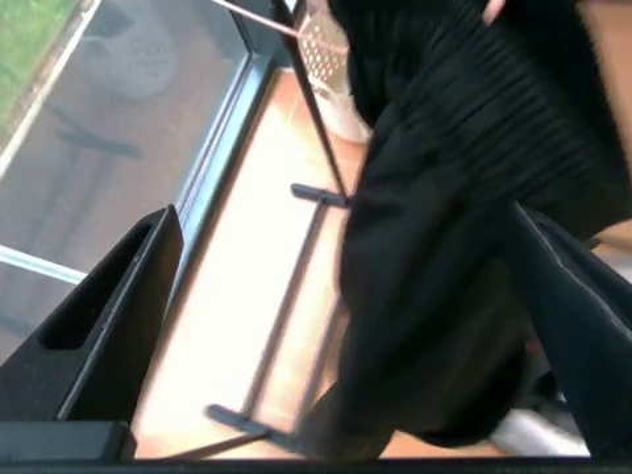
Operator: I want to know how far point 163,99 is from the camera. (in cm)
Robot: 130.0 cm from the camera.
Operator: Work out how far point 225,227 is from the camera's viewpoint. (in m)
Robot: I'd estimate 1.441 m.
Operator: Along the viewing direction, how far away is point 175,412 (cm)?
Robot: Roughly 124.9 cm.
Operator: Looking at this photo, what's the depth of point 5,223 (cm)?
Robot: It's 94.2 cm away.
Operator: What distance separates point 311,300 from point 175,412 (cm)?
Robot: ~51.6 cm
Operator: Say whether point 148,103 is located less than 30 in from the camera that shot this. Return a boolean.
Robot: false
